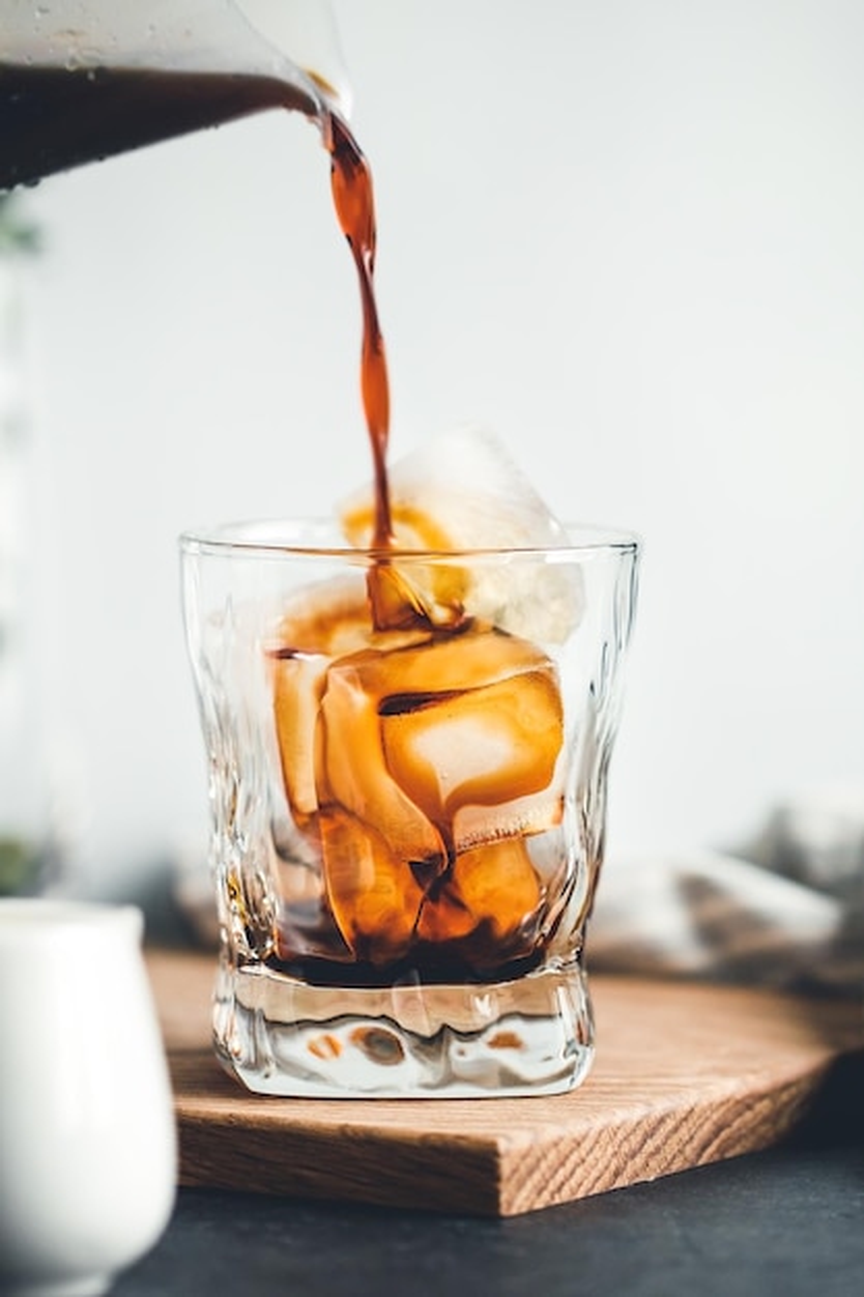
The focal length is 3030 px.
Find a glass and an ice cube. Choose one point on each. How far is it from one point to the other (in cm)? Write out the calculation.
Glass: pixel (405, 809), depth ≈ 54.3 cm
Ice cube: pixel (475, 519), depth ≈ 55.8 cm
Difference in the image plane ≈ 5.4 cm
Depth difference = 55.8 − 54.3 = 1.5 cm
Distance = √(difference in the image plane² + depth difference²) = √(5.4² + 1.5²) = 5.6 cm
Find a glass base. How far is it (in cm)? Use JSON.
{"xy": [405, 1039], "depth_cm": 54.6}
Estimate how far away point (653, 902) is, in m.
0.70
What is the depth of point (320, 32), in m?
0.58
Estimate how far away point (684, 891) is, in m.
0.70
